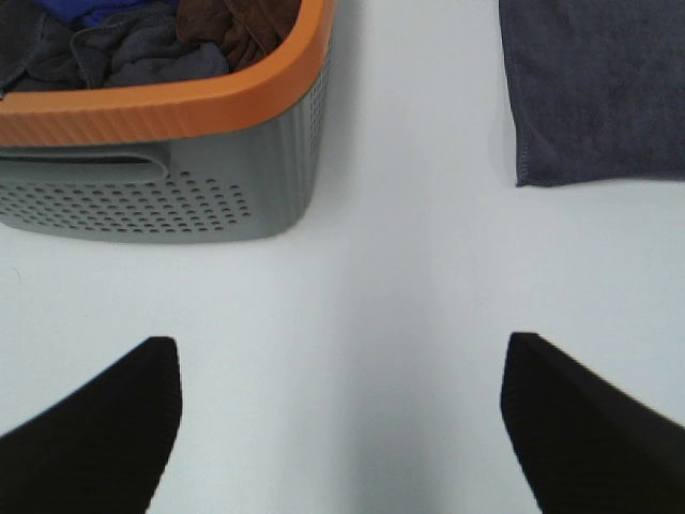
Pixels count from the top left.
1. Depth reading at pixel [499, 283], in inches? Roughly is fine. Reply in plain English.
Roughly 14 inches from the viewpoint.
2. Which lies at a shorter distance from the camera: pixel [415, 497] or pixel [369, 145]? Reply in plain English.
The nearer one is pixel [415, 497].
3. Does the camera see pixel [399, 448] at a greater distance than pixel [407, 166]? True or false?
false
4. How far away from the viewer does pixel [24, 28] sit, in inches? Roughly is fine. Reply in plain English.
14 inches, roughly.
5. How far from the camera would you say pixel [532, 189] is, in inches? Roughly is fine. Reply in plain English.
Maybe 16 inches.
